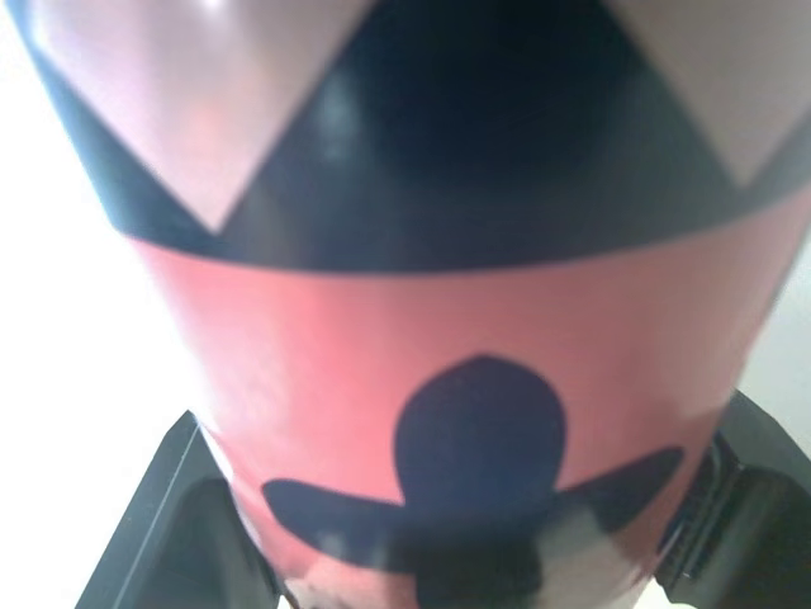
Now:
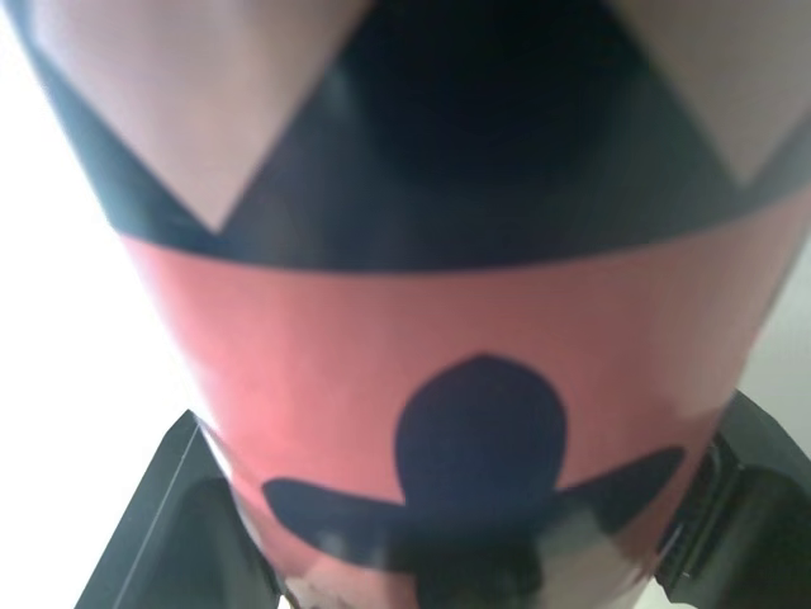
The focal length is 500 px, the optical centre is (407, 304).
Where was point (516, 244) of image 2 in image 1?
moved
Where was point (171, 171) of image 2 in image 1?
moved
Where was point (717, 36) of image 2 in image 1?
moved
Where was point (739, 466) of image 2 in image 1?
on the gripper
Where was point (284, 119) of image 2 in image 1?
moved
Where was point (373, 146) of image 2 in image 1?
moved
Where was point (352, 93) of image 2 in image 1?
moved
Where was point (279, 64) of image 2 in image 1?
moved
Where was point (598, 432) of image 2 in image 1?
moved
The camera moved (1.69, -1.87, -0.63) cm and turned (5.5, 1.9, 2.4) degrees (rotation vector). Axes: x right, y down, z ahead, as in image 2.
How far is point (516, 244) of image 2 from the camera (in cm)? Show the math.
Match in image 1: it moved, so can't triangulate
Estimated depth ~ 3.9 cm
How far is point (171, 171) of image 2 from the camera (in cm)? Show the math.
Match in image 1: it moved, so can't triangulate
Estimated depth ~ 4.1 cm
